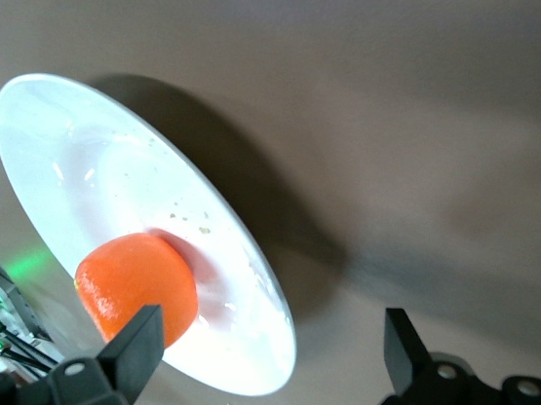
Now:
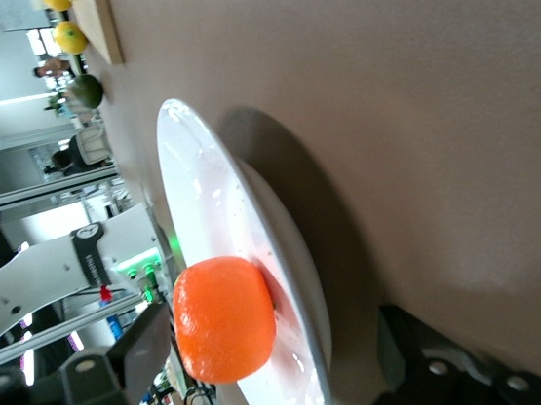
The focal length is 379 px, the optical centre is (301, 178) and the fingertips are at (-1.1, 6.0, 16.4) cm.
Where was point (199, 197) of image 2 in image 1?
[64, 183]
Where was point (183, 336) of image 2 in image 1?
[108, 320]
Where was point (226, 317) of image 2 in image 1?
[147, 288]
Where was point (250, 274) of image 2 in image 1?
[155, 242]
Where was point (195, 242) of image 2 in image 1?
[70, 240]
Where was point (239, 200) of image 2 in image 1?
[121, 175]
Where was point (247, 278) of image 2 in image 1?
[154, 247]
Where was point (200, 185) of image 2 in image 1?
[63, 170]
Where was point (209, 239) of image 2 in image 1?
[86, 230]
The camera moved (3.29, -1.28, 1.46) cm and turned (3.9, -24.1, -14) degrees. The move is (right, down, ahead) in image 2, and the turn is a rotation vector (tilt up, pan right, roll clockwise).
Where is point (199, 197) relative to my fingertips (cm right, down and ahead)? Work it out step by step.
Same point in image 1: (64, 183)
Lens distortion: small
Without the rotation = (64, 183) rotated by (-3.9, 24.1, 14) degrees = (249, 175)
Parallax in x = 249 - 199 = 50 px
Pixels from centre = 249 - 301 = -52 px
Depth = (focal length * move right - pixels from centre * move ahead) / parallax = (379 * 3.29 - (-52) * 1.46) / 50 = (1246.91 - (-75.92)) / 50 = 1322.83 / 50 = 26.5 cm
Right of the camera = (x - centre x) * depth / focal length = (199 - 301) * 26.5 / 379 = -7.1 cm
Down from the camera = (y - centre y) * depth / focal length = (197 - 178) * 26.5 / 379 = 1.3 cm
From the fingertips = (right, down, depth) - fingertips = (-7.1, 1.3, 26.5) - (-1.1, 6.0, 16.4) = (-6.0, -4.7, 10.1) cm
Is that point where the fingertips would close? no
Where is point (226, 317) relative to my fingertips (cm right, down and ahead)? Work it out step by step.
Same point in image 1: (147, 288)
Lens distortion: small
Without the rotation = (147, 288) rotated by (-3.9, 24.1, 14) degrees = (288, 286)
Parallax in x = 288 - 226 = 62 px
Pixels from centre = 288 - 301 = -13 px
Depth = (focal length * move right - pixels from centre * move ahead) / parallax = (379 * 3.29 - (-13) * 1.46) / 62 = (1246.91 - (-18.98)) / 62 = 1265.89 / 62 = 20.4 cm
Right of the camera = (x - centre x) * depth / focal length = (226 - 301) * 20.4 / 379 = -4.0 cm
Down from the camera = (y - centre y) * depth / focal length = (317 - 178) * 20.4 / 379 = 7.5 cm
From the fingertips = (right, down, depth) - fingertips = (-4.0, 7.5, 20.4) - (-1.1, 6.0, 16.4) = (-2.9, 1.5, 4.0) cm
Is that point where the fingertips would close? no
